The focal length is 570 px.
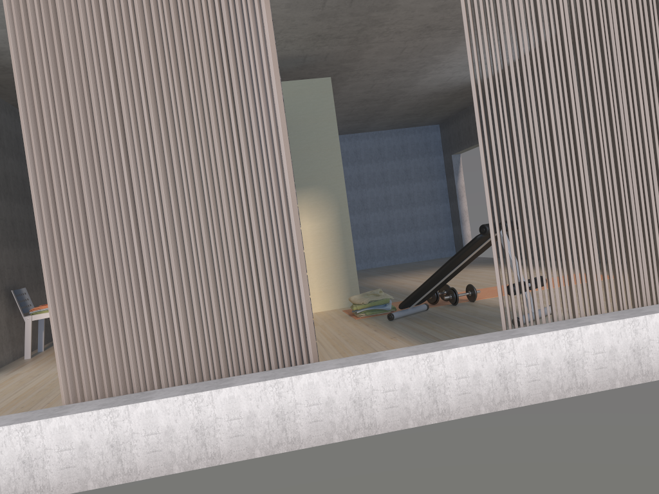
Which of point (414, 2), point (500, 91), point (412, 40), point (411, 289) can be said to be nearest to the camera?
point (414, 2)

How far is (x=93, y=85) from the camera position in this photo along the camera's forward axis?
8.11ft

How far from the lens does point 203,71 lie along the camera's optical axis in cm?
256

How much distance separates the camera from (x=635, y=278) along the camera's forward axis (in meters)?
2.88

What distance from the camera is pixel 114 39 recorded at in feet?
8.13

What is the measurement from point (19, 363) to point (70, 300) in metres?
3.62

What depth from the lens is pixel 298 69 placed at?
664cm

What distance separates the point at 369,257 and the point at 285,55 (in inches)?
243

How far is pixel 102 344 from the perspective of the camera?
2.49m

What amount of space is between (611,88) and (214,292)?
2.18m

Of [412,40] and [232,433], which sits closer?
[232,433]

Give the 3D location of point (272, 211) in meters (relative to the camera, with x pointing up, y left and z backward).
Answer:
(0.16, 0.26, -2.59)

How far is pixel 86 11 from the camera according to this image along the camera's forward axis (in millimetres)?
2462

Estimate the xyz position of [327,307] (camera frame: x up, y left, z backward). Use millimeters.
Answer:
(-655, 25, -6212)

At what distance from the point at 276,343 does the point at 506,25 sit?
188cm

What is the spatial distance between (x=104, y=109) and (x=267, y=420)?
4.95 feet

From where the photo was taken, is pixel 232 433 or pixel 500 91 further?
pixel 500 91

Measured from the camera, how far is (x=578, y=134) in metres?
2.82

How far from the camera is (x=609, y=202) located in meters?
2.85

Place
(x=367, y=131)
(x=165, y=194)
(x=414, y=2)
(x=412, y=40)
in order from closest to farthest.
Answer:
(x=165, y=194) → (x=414, y=2) → (x=412, y=40) → (x=367, y=131)

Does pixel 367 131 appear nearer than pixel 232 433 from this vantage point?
No

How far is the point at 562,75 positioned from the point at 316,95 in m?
3.69

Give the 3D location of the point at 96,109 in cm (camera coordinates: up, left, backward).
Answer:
(60, 101, -247)
